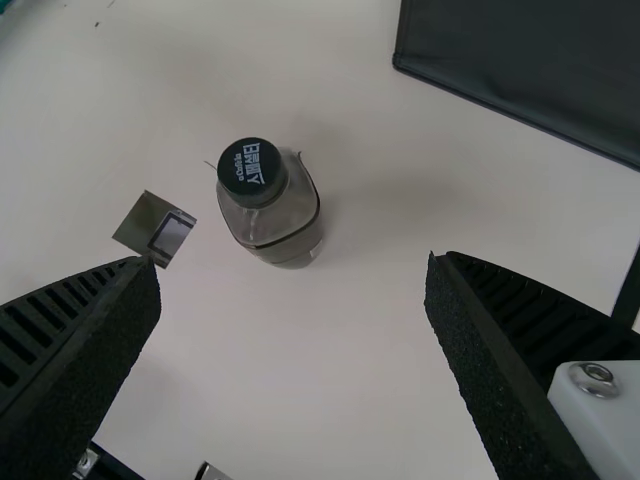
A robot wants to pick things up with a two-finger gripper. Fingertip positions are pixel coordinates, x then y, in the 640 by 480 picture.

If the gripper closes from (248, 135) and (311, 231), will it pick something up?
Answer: Yes

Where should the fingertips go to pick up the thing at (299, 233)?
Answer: [[220, 231], [281, 134]]

